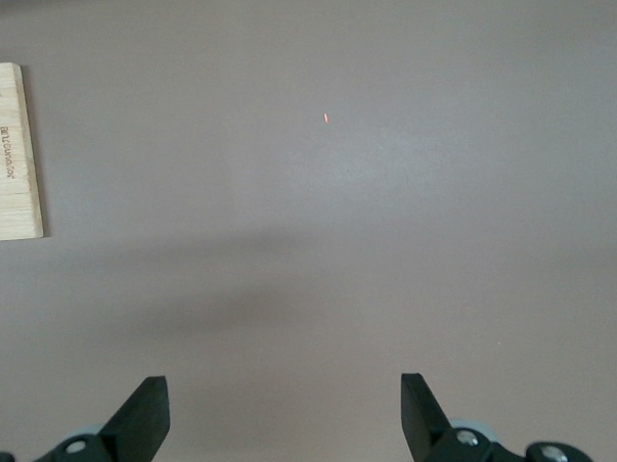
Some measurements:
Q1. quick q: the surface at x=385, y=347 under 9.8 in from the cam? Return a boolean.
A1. false

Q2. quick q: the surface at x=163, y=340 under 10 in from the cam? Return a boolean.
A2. false

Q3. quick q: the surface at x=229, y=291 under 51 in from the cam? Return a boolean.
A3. true

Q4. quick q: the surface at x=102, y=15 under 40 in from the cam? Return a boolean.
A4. true

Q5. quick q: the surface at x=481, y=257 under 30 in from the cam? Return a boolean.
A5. true

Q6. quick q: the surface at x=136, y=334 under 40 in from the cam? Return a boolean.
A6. true

